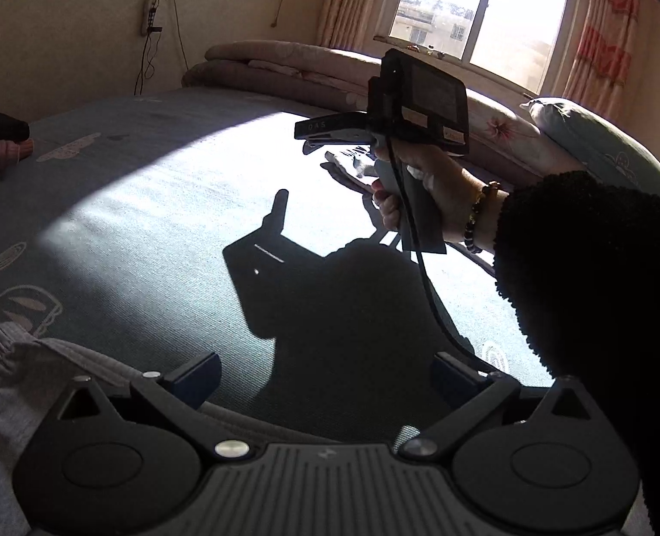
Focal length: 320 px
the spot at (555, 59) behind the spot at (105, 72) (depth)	62.3 cm
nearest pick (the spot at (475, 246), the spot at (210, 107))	the spot at (475, 246)
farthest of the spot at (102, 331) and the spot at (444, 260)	the spot at (444, 260)
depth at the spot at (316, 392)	17.4 cm
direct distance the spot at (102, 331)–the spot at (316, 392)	14.1 cm
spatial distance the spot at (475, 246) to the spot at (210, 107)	67.2 cm
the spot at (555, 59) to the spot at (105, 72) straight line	281.8 cm
